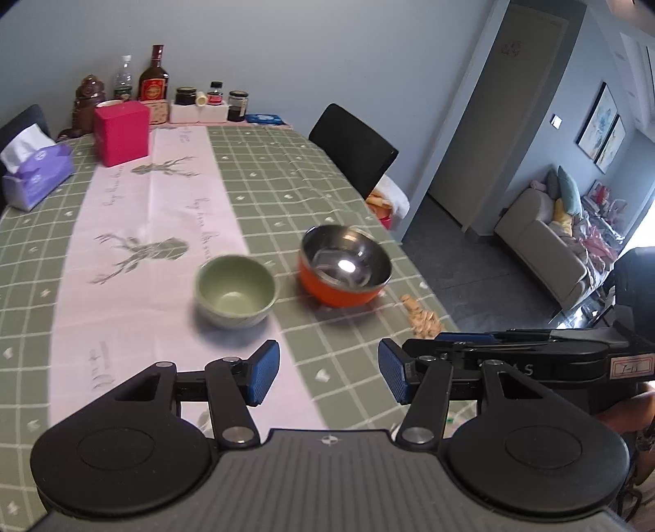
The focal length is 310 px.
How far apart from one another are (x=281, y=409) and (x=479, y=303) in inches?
71.77

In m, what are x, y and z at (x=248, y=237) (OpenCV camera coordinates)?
(-0.128, -0.056, 0.475)

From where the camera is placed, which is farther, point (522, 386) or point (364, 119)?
point (364, 119)

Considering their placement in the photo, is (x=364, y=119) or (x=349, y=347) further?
(x=364, y=119)

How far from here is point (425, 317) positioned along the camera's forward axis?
456 millimetres

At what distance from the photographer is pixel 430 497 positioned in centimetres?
4.1

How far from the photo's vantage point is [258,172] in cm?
65.2

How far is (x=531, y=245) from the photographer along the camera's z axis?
2.10 meters

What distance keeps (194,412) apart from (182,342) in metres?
0.09

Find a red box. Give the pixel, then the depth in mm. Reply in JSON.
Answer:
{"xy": [122, 133], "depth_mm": 496}

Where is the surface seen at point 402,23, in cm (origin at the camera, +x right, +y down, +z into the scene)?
(28.9, -97.8, 87.4)

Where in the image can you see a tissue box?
(37, 174)

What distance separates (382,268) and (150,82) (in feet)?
2.83

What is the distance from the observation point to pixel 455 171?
2.50 meters

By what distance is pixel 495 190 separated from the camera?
84.87 inches

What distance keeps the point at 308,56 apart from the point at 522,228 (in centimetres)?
216.4

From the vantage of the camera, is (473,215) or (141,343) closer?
(141,343)

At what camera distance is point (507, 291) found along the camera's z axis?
201.7 centimetres

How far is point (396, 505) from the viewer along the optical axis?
40 mm

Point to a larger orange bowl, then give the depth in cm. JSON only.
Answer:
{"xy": [344, 266], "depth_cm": 43.1}

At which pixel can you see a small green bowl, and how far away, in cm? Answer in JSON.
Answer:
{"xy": [236, 291], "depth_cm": 37.4}
